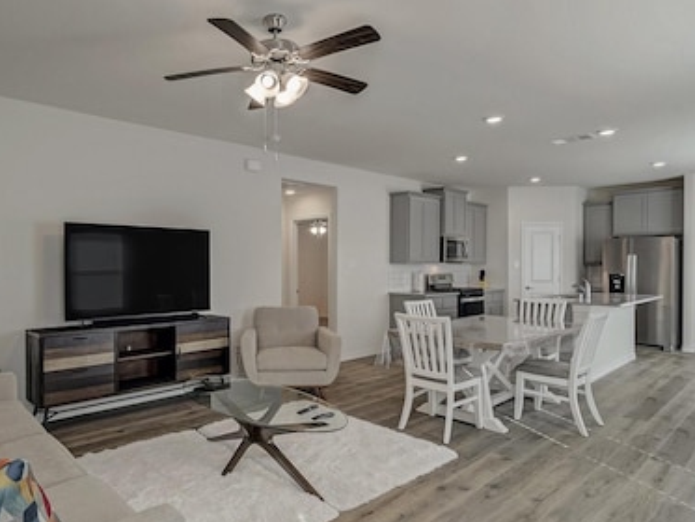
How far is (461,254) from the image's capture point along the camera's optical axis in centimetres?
813

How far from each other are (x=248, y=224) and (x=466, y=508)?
3.57 m

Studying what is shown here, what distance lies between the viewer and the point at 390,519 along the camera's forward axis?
2567 mm

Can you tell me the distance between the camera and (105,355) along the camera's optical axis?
3708 mm

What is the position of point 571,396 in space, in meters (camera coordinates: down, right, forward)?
(1.07, 1.71, 4.08)

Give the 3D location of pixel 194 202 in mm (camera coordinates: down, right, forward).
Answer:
(-606, -1608, 4791)

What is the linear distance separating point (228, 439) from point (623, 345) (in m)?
5.46

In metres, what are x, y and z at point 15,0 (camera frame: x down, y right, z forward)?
(-1.31, -1.67, 2.21)

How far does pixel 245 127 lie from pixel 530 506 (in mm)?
3720

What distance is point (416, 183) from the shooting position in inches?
307

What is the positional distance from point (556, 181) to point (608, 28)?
5602 millimetres

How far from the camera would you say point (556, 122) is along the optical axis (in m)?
4.68

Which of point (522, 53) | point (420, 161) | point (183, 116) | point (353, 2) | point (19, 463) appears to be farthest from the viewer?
point (420, 161)

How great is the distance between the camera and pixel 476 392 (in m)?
4.20

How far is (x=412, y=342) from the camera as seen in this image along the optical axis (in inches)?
156

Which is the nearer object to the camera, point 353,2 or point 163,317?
point 353,2

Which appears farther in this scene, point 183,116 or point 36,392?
point 183,116

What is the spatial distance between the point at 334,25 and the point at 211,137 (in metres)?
2.61

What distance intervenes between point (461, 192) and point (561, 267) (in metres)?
2.21

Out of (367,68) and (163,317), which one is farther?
(163,317)

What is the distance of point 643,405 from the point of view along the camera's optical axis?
4947 mm

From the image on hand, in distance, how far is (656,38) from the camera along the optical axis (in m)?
2.99

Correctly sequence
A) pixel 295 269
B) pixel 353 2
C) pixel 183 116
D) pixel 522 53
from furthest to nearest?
pixel 295 269 > pixel 183 116 > pixel 522 53 > pixel 353 2
